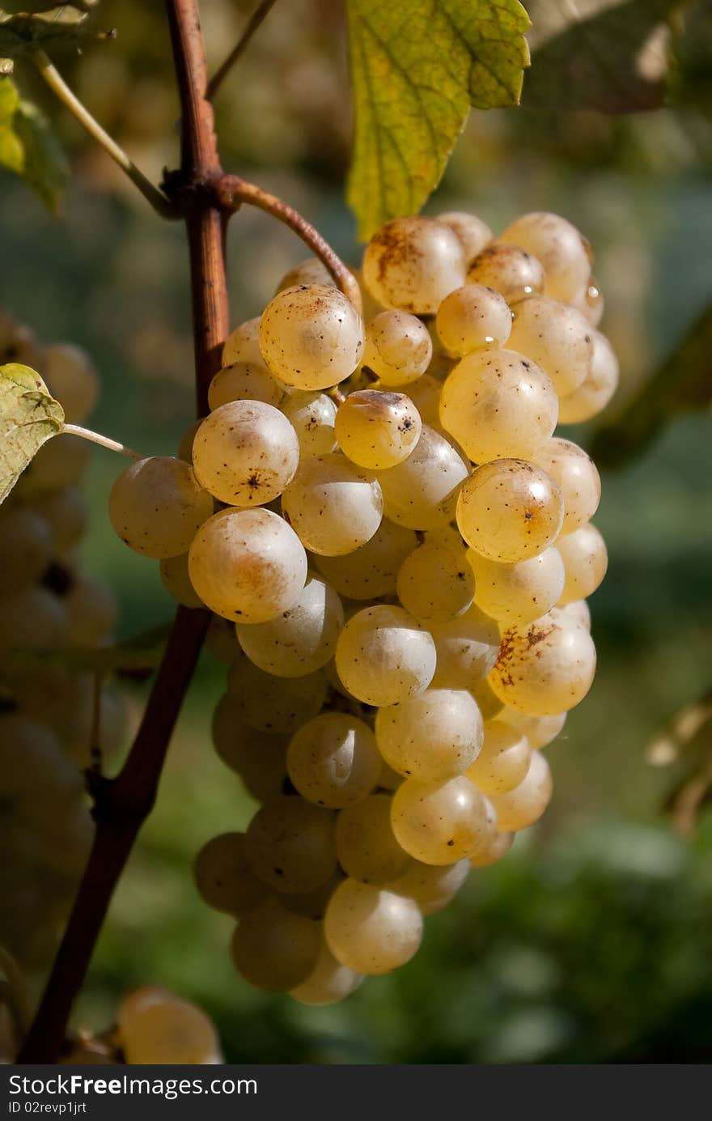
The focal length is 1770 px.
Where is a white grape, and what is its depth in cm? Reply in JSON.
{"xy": [247, 565], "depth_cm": 22.8}
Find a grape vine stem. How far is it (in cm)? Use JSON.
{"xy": [101, 134], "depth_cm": 26.1}
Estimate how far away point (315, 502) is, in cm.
23.7
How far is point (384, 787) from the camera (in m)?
0.264
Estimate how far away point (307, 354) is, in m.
0.235
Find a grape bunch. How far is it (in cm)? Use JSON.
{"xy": [390, 577], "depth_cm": 25.1}
